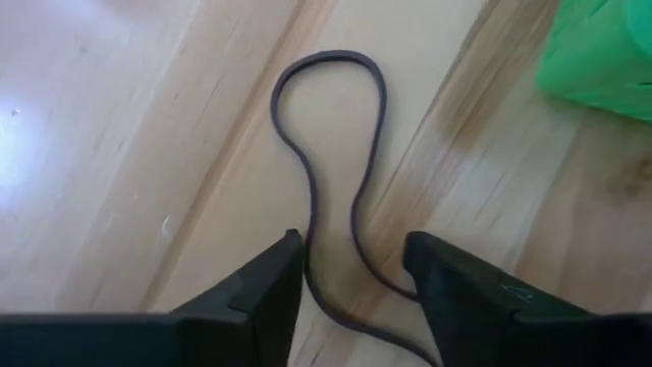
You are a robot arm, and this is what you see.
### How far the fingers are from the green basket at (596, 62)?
Roughly 77 mm.

